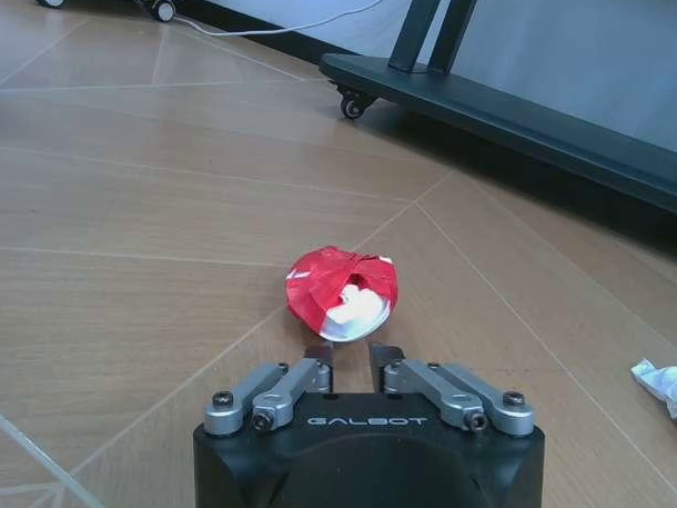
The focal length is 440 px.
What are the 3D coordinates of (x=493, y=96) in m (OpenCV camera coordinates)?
(0.284, -0.289, 0.798)

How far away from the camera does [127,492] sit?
0.15 meters

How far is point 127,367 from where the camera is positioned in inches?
7.75

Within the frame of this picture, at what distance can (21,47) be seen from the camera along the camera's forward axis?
574 mm

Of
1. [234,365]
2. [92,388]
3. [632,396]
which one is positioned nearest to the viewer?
[92,388]

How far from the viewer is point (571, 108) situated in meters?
0.92

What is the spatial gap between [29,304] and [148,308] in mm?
55

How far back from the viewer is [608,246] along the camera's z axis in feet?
1.74

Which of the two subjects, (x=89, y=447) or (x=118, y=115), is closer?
(x=89, y=447)

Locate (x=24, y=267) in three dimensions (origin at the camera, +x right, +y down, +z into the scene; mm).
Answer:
(-171, 7, 232)

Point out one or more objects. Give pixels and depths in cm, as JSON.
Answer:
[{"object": "crumpled red-and-white wrapper", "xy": [342, 294], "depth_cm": 23.3}]

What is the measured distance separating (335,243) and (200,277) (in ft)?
0.39

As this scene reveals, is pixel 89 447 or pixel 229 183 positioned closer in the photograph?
pixel 89 447

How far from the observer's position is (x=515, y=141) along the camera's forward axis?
0.56m

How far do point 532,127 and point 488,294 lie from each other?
349 mm

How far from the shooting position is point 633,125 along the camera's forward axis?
877 mm

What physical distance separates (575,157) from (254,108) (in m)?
0.43

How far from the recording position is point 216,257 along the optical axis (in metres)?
0.29
